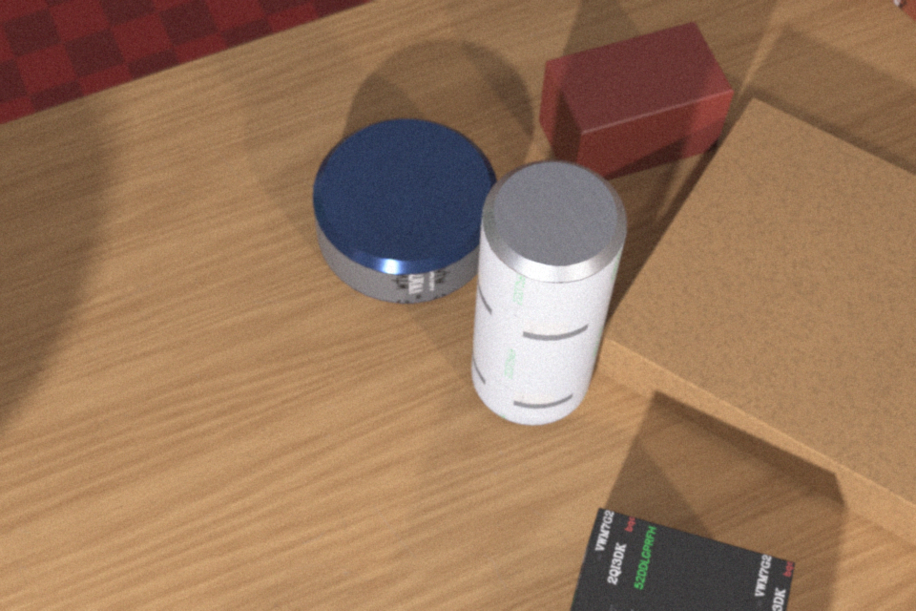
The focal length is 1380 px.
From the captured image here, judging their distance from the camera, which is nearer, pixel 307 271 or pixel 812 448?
pixel 812 448

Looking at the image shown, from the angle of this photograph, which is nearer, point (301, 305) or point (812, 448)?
point (812, 448)

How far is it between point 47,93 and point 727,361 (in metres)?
1.224

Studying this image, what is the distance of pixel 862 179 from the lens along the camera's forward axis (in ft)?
2.088

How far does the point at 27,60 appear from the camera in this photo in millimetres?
1644

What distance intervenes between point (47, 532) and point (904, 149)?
0.442 metres

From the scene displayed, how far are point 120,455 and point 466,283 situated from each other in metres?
0.172

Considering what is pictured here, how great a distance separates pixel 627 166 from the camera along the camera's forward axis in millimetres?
665

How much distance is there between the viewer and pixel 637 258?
65.1 centimetres

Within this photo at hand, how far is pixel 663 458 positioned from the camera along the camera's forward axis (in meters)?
0.602

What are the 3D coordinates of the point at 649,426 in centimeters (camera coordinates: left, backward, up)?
(-8.4, -60.9, -5.3)

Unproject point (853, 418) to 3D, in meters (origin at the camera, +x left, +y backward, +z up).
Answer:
(-0.165, -0.578, -0.047)

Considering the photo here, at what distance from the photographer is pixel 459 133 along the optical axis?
0.643 metres

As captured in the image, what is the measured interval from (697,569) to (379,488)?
0.144m

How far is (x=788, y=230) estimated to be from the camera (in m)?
0.622

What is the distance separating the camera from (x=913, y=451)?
0.571 meters
